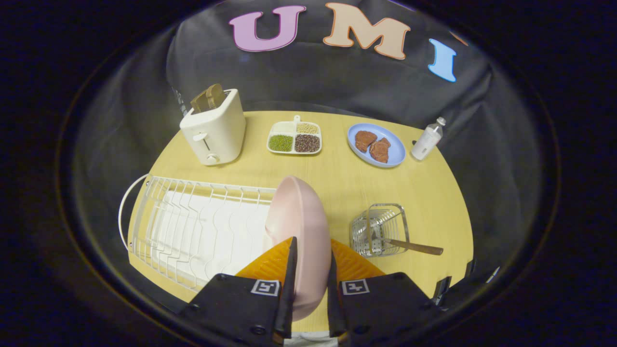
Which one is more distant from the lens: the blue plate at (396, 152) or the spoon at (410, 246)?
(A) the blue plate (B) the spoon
(A) the blue plate

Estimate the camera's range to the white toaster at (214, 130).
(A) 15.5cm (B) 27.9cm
(B) 27.9cm

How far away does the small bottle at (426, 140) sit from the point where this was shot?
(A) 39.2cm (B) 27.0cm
(A) 39.2cm

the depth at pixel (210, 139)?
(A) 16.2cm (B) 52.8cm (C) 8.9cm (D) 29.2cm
(D) 29.2cm

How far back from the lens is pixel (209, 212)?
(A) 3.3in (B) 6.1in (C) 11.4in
(C) 11.4in

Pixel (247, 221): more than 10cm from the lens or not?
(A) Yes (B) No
(A) Yes

